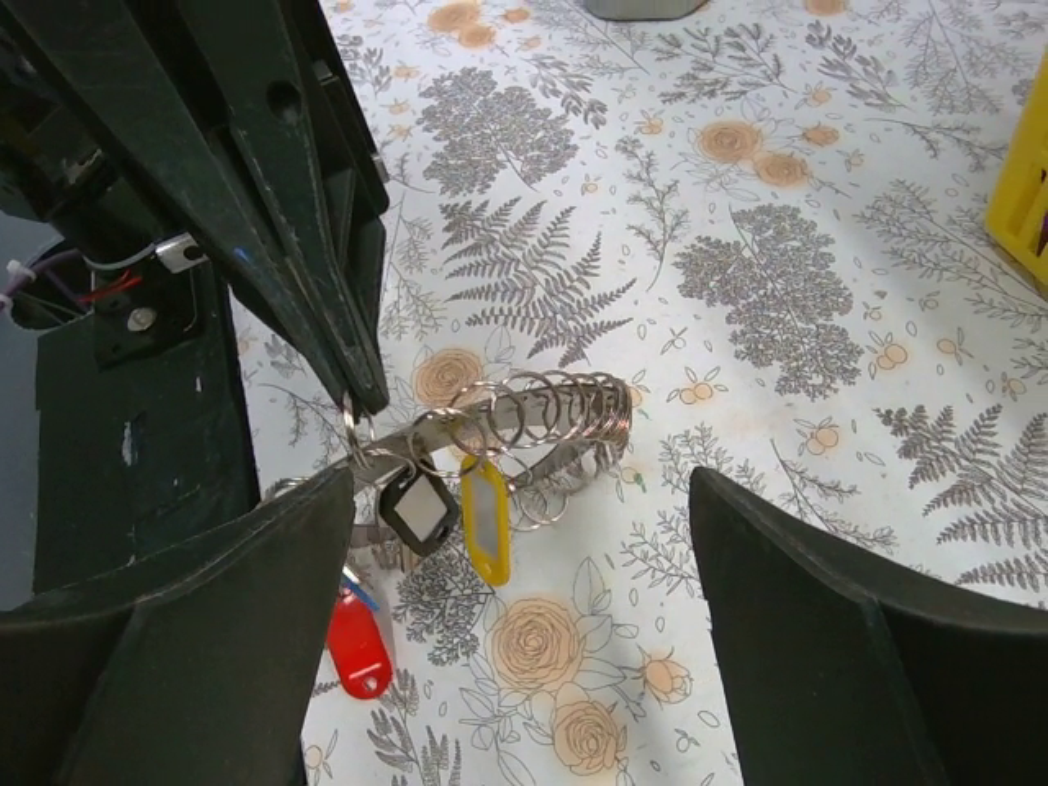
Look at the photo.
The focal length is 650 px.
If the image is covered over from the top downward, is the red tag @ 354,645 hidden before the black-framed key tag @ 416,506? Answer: no
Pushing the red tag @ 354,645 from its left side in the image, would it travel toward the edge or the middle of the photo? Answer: the middle
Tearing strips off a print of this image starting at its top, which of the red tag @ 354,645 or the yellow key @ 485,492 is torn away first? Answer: the yellow key
